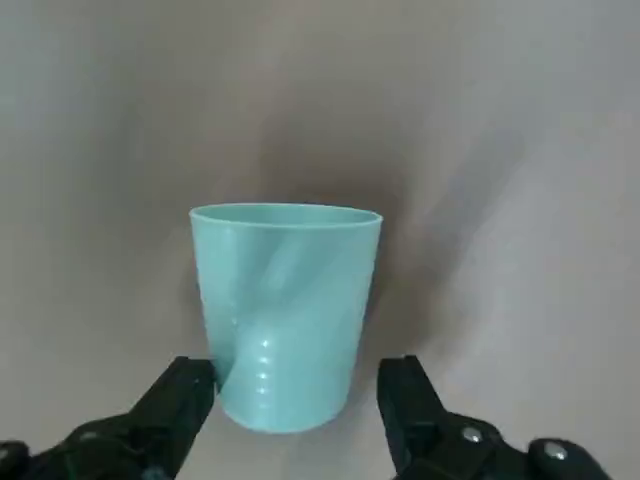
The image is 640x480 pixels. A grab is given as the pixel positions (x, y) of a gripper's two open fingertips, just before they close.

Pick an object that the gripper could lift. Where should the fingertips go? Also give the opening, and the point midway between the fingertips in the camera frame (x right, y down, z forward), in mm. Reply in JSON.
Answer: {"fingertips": [[190, 316], [400, 315]], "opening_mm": 87, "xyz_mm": [-13, 29, 158]}

